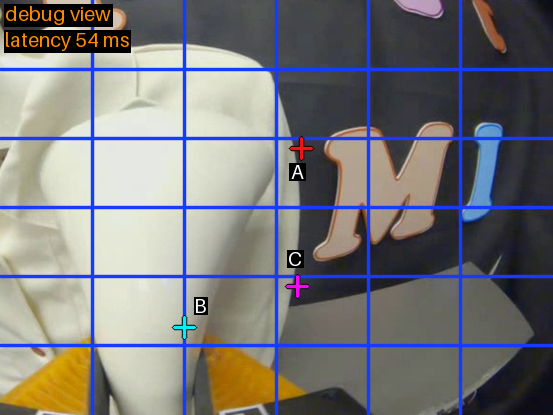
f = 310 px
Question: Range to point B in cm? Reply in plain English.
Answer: About 9.8 centimeters from the camera.

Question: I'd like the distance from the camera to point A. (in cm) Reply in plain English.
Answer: It's 50.9 centimeters away.

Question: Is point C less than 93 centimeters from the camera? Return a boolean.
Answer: True

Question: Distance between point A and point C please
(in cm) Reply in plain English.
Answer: Best guess: 32.1 centimeters.

